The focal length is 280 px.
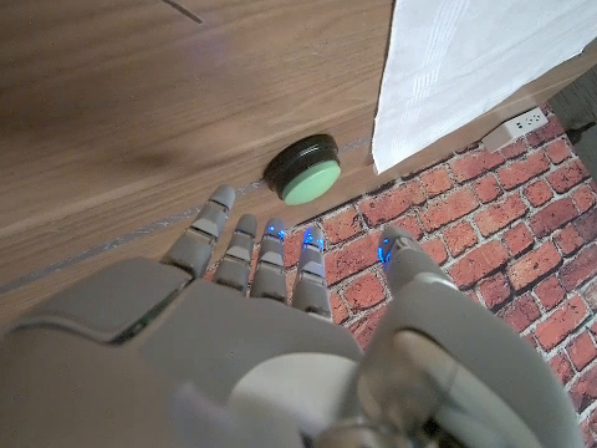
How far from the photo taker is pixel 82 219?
211mm

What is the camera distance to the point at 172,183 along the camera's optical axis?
8.98 inches

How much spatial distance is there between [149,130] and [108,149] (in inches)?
1.04

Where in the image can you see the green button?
[306, 176]

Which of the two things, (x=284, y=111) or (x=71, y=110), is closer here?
(x=71, y=110)

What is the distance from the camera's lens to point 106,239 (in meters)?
0.254

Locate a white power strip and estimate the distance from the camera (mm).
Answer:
[518, 125], 690 mm

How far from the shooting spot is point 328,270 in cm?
56.9

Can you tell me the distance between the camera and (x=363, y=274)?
584mm

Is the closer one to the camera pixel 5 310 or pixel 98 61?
pixel 98 61

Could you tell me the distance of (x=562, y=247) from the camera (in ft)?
2.360

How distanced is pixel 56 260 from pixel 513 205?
2.995 ft

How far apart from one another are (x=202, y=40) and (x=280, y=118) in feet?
0.305

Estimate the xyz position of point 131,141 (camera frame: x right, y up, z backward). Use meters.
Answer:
(-0.101, 0.046, -0.168)

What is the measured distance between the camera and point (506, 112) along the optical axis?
0.616 meters

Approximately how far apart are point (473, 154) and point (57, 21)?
2.792 ft

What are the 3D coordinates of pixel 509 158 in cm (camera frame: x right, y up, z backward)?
(58.0, 16.5, -76.6)

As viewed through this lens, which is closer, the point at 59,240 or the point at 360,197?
the point at 59,240

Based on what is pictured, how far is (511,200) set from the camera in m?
0.726
